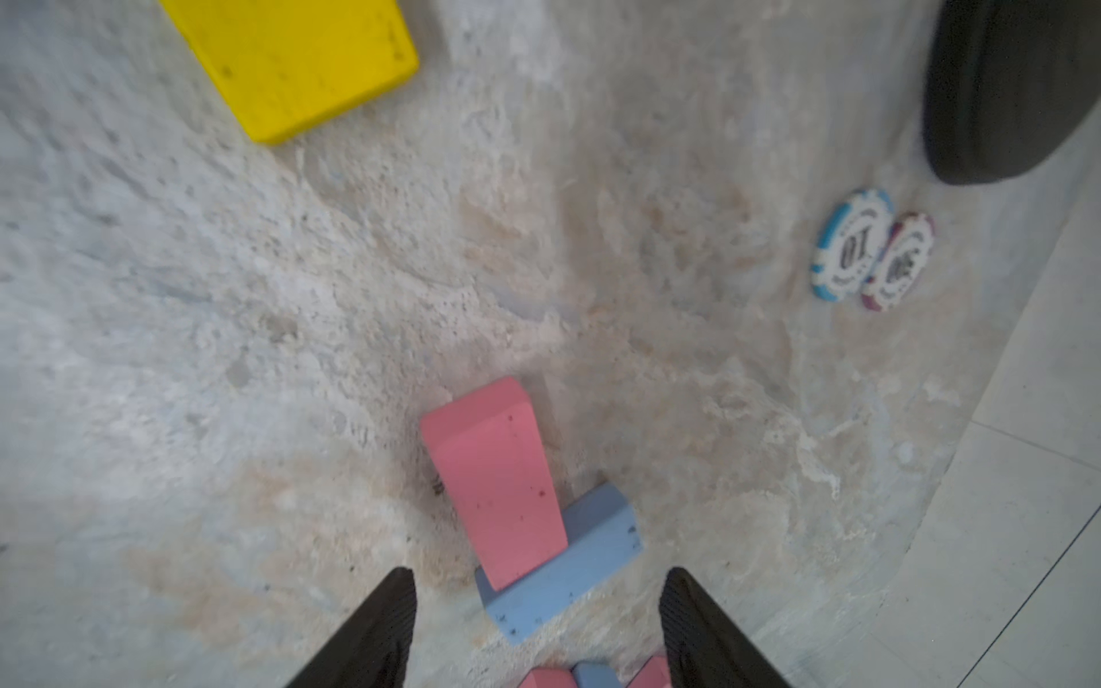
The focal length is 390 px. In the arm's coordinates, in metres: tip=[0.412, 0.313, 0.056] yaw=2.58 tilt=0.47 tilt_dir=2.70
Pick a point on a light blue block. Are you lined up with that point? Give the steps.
Light blue block: at (572, 566)
Where the gripper would land: (504, 521)
Offset right in the picture ~ 0.024 m
Offset up in the picture ~ -0.030 m
Picture right, in the arm's axes = (cos(yaw), sin(yaw)) = (cos(2.58), sin(2.58)) = (-0.846, 0.533)
Picture up, in the arm's axes = (-sin(yaw), cos(yaw)) = (-0.533, -0.846)
Move = offset right * picture right + offset up * picture up = 0.024 * (-0.846, 0.533) + (-0.030) * (-0.533, -0.846) = (-0.004, 0.038) m
Target = tip + move = (0.412, 0.313) + (-0.004, 0.038) = (0.408, 0.351) m
Distance to move = sqrt((-0.004)**2 + 0.038**2) = 0.038 m
Lined up (within 0.02 m)? 0.038 >= 0.02, so no
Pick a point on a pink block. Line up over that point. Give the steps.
Pink block: at (495, 476)
Where the gripper would land: (504, 521)
Offset right in the picture ~ -0.002 m
Offset up in the picture ~ 0.016 m
Picture right, in the arm's axes = (cos(yaw), sin(yaw)) = (cos(2.58), sin(2.58)) = (-0.846, 0.533)
Picture up, in the arm's axes = (-sin(yaw), cos(yaw)) = (-0.533, -0.846)
Move = offset right * picture right + offset up * picture up = -0.002 * (-0.846, 0.533) + 0.016 * (-0.533, -0.846) = (-0.007, -0.015) m
Target = tip + move = (0.412, 0.313) + (-0.007, -0.015) = (0.405, 0.298) m
Distance to move = sqrt((-0.007)**2 + (-0.015)**2) = 0.017 m
Lined up before the move (within 0.02 m)? 0.017 < 0.02, so yes
